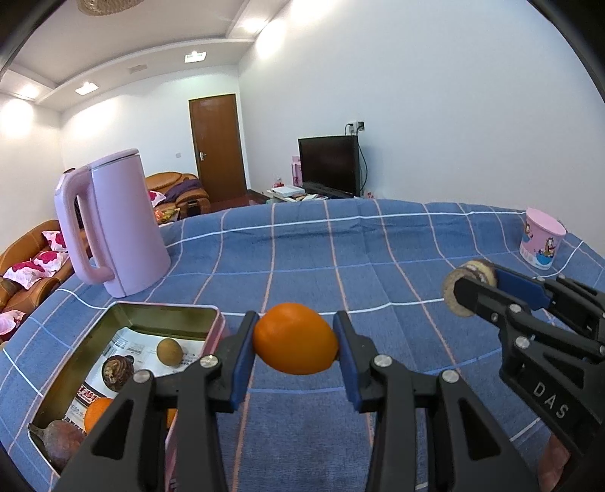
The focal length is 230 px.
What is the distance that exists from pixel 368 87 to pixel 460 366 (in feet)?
5.654

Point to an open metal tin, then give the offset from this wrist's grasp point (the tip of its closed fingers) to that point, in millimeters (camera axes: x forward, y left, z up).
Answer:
[166, 309], offset (66, 126, -14)

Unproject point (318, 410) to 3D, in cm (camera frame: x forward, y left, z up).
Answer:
(14.3, -1.7, -11.1)

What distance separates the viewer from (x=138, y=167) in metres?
0.275

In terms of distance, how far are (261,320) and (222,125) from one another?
448.8cm

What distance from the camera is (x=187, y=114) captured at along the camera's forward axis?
10.440 ft

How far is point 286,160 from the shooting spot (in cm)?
265.5

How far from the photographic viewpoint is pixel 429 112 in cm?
93.6

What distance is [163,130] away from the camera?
10.131ft

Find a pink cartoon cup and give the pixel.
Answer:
(543, 238)

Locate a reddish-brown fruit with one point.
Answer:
[62,438]

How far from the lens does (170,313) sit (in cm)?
20.0

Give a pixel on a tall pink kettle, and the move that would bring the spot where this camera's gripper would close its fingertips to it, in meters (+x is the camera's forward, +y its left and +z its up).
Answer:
[117, 223], offset (0.124, 0.254, 0.085)

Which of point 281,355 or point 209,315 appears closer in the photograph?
point 281,355

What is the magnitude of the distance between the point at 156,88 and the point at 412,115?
163.29 inches

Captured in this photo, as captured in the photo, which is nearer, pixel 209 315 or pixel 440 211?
pixel 209 315

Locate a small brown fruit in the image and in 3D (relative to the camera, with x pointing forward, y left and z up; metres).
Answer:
(169, 351), at (0.174, 0.114, -0.084)

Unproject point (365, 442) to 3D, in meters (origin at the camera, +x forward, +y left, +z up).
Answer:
(0.114, -0.047, -0.124)

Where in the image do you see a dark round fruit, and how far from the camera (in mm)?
(118,372), 145 mm

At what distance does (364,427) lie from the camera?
12.5 cm

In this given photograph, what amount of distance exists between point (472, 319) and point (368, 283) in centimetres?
13.8

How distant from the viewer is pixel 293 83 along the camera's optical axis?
77.61 inches

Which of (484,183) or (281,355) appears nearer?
(281,355)
